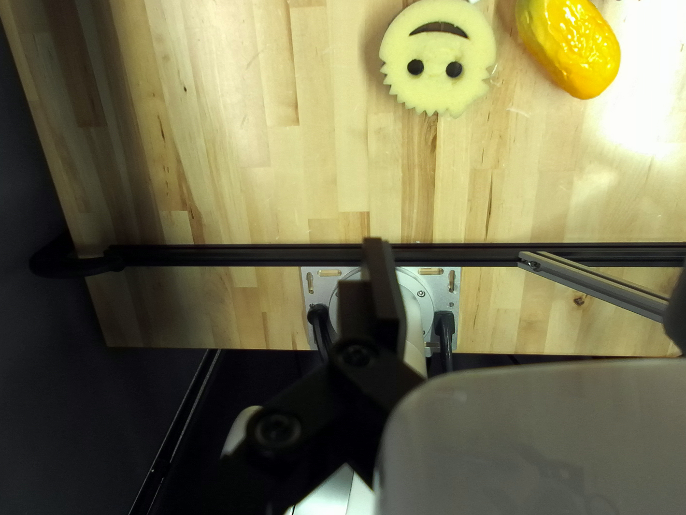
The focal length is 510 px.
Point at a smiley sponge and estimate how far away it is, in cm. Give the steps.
Position in the image: (437, 53)
Opposite edges: (382, 41), (488, 67)
Span in pixels = √((488 - 382)² + (67 - 41)²) = 109 px
Physical span ≈ 9.7 cm
Depth = focal length · physical span / span in pixels = 510 · 9.7 / 109 = 45.4 cm
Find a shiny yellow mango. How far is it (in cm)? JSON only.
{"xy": [566, 35], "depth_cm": 42.9}
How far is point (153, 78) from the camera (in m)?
0.532
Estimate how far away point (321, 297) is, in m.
0.629
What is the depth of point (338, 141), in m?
0.541
